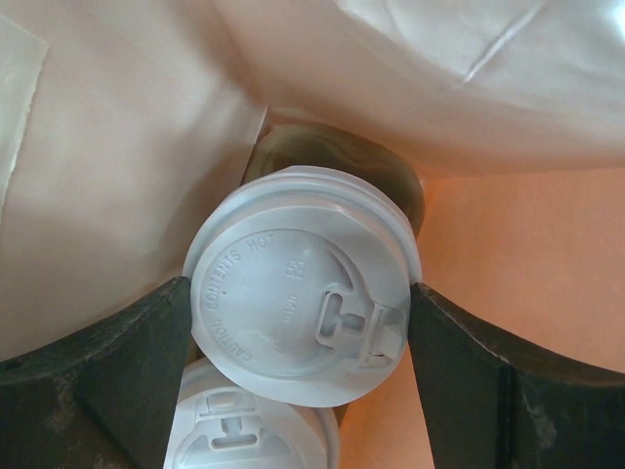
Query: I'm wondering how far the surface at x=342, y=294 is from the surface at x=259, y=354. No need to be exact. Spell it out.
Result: Four centimetres
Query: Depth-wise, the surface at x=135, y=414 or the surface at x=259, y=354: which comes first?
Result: The surface at x=135, y=414
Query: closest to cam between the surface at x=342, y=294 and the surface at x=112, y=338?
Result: The surface at x=112, y=338
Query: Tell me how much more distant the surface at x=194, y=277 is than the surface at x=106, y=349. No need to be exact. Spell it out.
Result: Five centimetres
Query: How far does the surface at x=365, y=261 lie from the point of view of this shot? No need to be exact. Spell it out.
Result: Fourteen centimetres
